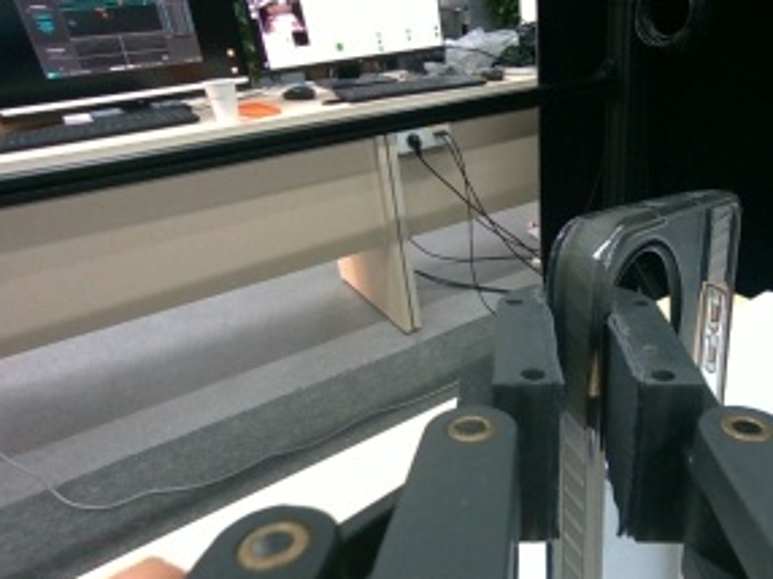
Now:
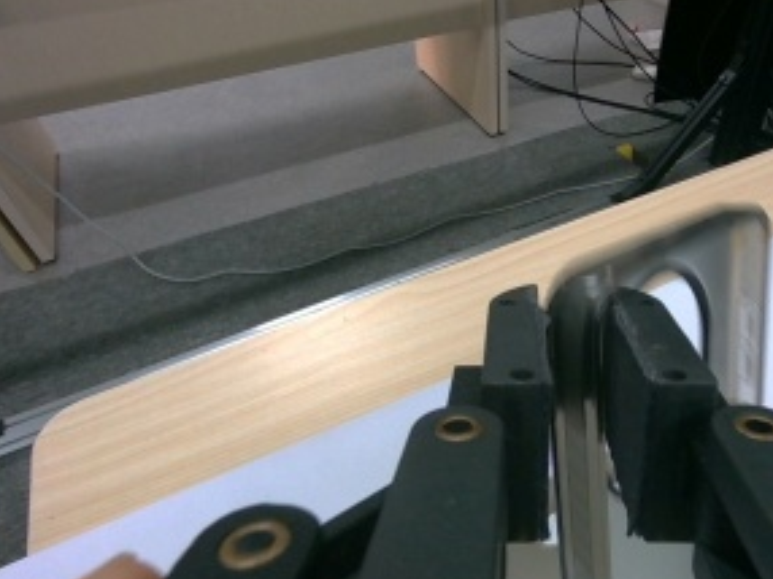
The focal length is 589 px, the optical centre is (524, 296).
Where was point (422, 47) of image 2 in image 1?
[343, 261]
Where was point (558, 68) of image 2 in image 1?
[464, 266]
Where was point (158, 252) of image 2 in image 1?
[79, 482]
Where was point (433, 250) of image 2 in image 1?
[352, 446]
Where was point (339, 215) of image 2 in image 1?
[263, 423]
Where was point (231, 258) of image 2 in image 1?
[154, 478]
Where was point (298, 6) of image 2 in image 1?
[222, 247]
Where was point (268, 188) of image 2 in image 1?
[196, 404]
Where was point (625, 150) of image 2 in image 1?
hidden
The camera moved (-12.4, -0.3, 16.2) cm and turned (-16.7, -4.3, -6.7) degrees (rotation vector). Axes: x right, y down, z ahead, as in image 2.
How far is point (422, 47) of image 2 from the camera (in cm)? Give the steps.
In image 1: (343, 261)
Lens distortion: small
Without the rotation = (343, 261) rotated by (16.7, 4.3, 6.7) degrees = (396, 63)
Shift in x = 396 - 422 = -26 px
Pixels from centre = 396 - 524 = -128 px
Depth = (focal length · move right - pixels from centre · move ahead) / shift = (589 · (-12.4) - (-128) · 16.2) / (-26) = (-7303.6 - (-2073.6)) / (-26) = -5230 / (-26) = 201.2 cm
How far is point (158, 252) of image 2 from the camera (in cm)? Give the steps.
In image 1: (79, 482)
Lens distortion: small
Without the rotation = (79, 482) rotated by (16.7, 4.3, 6.7) degrees = (151, 255)
Shift in x = 151 - 158 = -7 px, too small to triangulate
Depth by eye ≈ 142.2 cm
